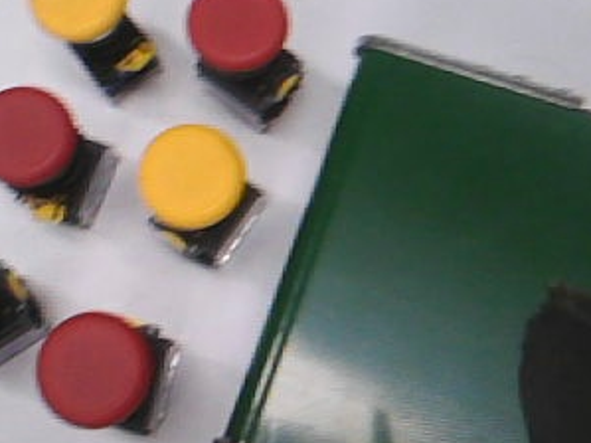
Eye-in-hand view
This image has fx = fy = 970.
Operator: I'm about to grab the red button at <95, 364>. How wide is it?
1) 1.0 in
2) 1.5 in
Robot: 2
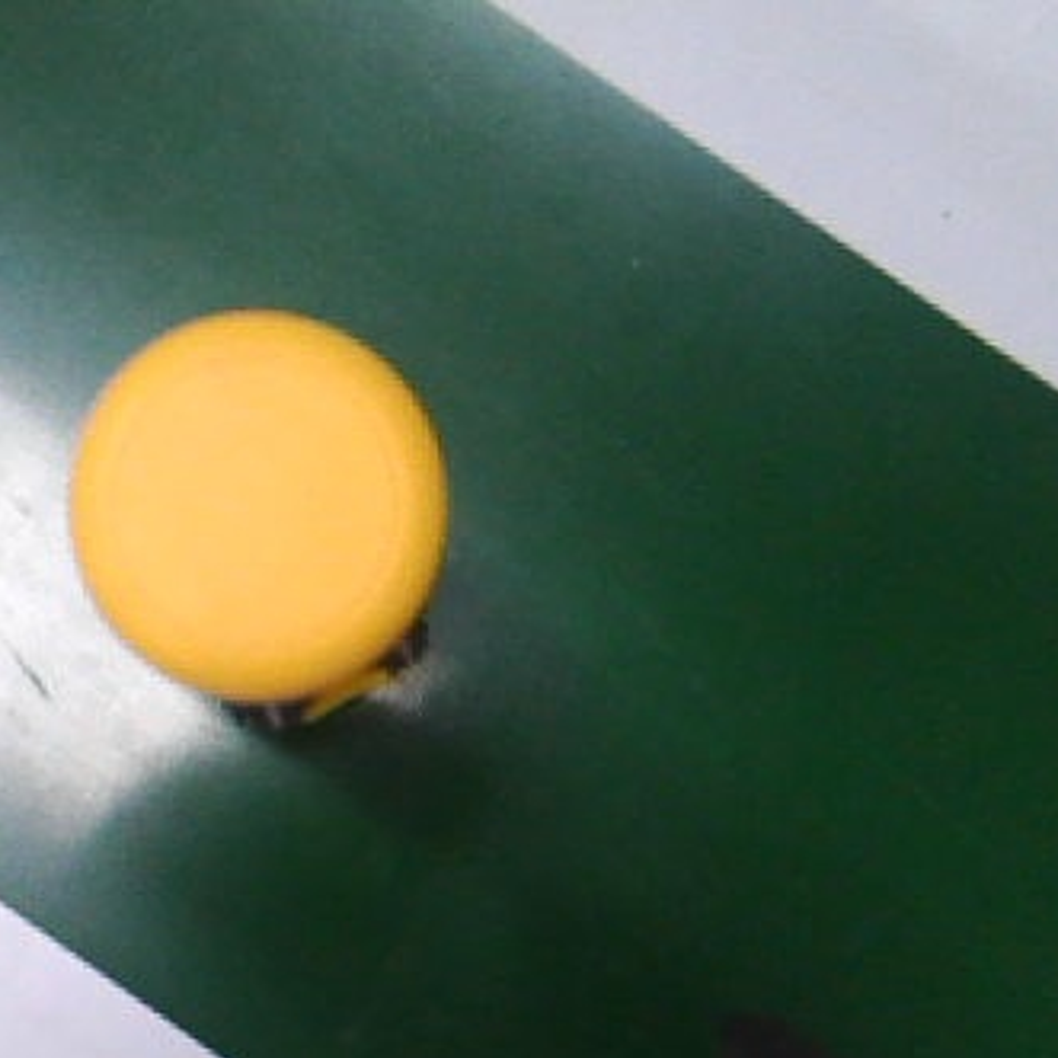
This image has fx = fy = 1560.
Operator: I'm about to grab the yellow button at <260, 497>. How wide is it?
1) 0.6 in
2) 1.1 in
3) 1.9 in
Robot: 2
